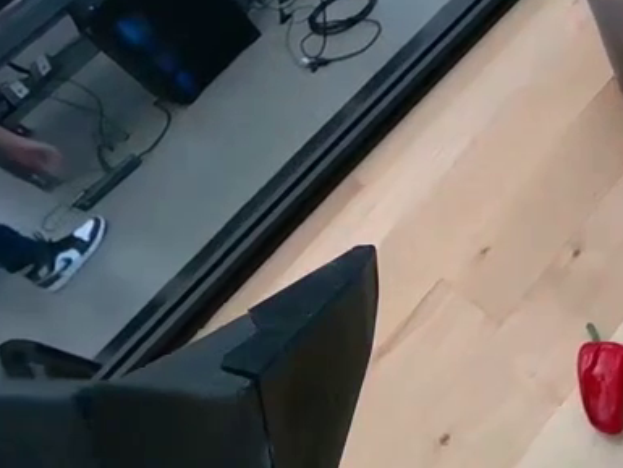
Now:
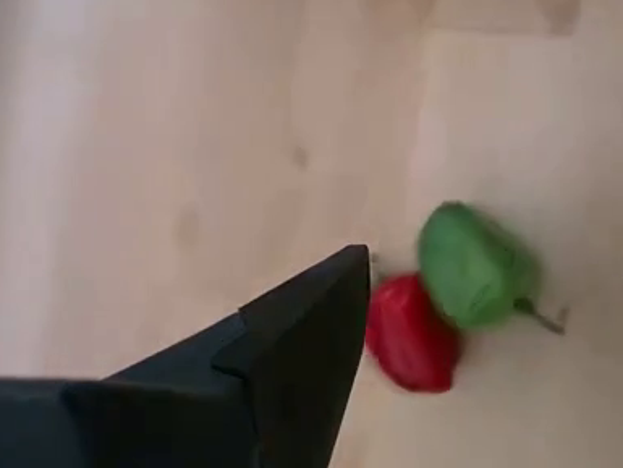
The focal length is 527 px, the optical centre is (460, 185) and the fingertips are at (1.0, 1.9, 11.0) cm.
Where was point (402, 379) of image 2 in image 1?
[593, 418]
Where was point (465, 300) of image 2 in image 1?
out of view
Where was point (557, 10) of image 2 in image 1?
out of view
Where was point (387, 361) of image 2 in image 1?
[589, 403]
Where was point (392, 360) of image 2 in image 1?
[593, 403]
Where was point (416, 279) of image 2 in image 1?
out of view
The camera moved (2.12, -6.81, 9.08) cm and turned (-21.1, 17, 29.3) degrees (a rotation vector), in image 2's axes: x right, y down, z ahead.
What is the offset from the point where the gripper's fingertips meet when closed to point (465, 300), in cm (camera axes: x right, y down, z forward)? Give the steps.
In image 1: out of view, so can't triangulate
Estimated depth ≈ 14.1 cm
Right of the camera = (x - centre x) · depth / focal length = (465 - 460) · 14.1 / 527 = 0.1 cm
Down from the camera = (y - centre y) · depth / focal length = (300 - 185) · 14.1 / 527 = 3.1 cm
From the fingertips = (right, down, depth) - fingertips = (0.1, 3.1, 14.1) - (1.0, 1.9, 11.0) = (-0.9, 1.2, 3.1) cm
Between the fingers? no
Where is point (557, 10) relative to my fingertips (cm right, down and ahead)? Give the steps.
In image 1: out of view, so can't triangulate
Estimated depth ≈ 16.5 cm
Right of the camera = (x - centre x) · depth / focal length = (557 - 460) · 16.5 / 527 = 3.0 cm
Down from the camera = (y - centre y) · depth / focal length = (10 - 185) · 16.5 / 527 = -5.5 cm
From the fingertips = (right, down, depth) - fingertips = (3.0, -5.5, 16.5) - (1.0, 1.9, 11.0) = (2.0, -7.4, 5.5) cm
Between the fingers? no
